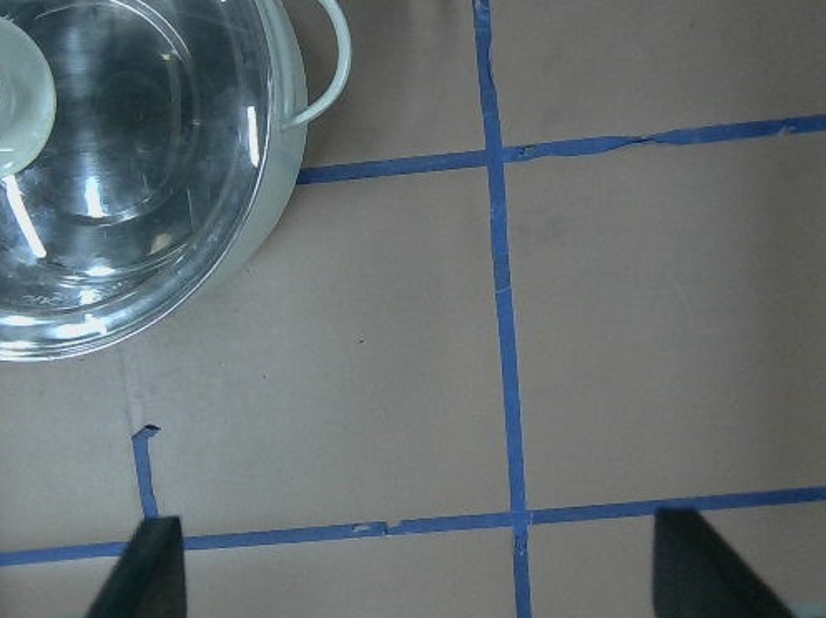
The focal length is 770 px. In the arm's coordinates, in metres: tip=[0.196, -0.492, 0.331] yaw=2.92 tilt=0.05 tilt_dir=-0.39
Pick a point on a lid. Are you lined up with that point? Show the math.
Lid: pixel (4, 102)
Where the gripper would land: (401, 298)
Gap right in the image: about -0.153 m
Gap up in the image: about 0.107 m
Image right, in the arm's axes = (cos(yaw), sin(yaw)) = (cos(2.92), sin(2.92)) = (-0.976, 0.220)
Image up, in the arm's axes = (-sin(yaw), cos(yaw)) = (-0.220, -0.976)
Move = gap right * image right + gap up * image up = -0.153 * (-0.976, 0.220) + 0.107 * (-0.220, -0.976) = (0.126, -0.138) m
Target = tip + move = (0.196, -0.492) + (0.126, -0.138) = (0.322, -0.630) m
Distance to move = sqrt(0.126^2 + (-0.138)^2) = 0.187 m
Lined up (within 0.02 m)? 0.187 >= 0.02, so no
